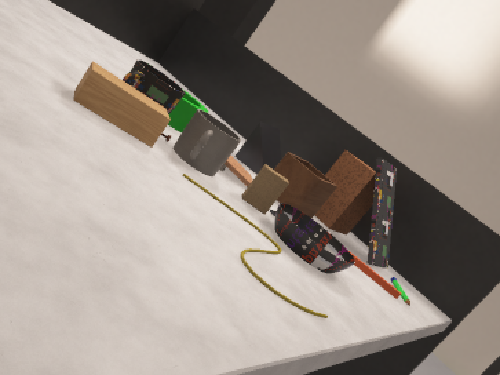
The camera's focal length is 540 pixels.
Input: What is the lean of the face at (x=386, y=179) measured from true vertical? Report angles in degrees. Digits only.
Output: 37
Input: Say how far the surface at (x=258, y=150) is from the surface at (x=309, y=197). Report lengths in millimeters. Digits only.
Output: 152
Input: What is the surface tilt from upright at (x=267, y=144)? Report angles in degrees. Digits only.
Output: 42
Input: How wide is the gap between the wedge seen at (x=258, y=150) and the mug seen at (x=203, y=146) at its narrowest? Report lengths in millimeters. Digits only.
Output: 220
